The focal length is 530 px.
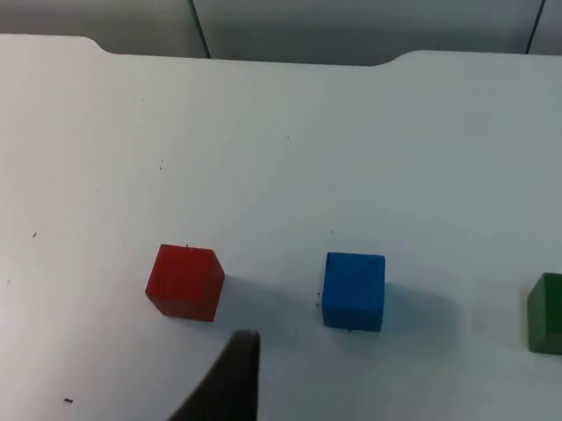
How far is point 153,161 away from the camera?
596 millimetres

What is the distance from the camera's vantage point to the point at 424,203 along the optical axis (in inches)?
20.62

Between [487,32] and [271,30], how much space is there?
0.257 m

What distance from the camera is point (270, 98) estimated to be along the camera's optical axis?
623 millimetres

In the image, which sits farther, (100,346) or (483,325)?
(100,346)

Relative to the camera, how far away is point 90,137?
0.628 m

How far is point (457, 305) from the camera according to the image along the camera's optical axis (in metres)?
0.467

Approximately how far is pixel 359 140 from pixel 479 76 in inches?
6.17

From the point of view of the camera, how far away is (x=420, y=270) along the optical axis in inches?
19.20

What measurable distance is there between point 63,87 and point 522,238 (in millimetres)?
559

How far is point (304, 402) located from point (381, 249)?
0.157 metres

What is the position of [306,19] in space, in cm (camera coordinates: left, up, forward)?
(-3.2, 25.1, 65.5)

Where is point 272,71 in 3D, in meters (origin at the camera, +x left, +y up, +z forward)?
(0.009, 0.186, 0.646)

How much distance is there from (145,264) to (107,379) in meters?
0.113

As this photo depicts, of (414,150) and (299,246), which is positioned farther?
(414,150)

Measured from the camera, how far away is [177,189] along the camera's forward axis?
57.2cm

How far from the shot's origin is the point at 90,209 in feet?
1.880

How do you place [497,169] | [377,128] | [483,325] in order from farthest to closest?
1. [377,128]
2. [497,169]
3. [483,325]

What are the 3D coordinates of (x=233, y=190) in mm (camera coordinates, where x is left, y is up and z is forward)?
(49, 37, 562)

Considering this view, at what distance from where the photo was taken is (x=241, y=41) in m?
0.704

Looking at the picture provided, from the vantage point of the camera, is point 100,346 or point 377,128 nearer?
point 100,346

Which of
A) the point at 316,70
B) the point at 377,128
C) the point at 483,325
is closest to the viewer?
the point at 483,325

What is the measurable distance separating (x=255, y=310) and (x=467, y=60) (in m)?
0.376
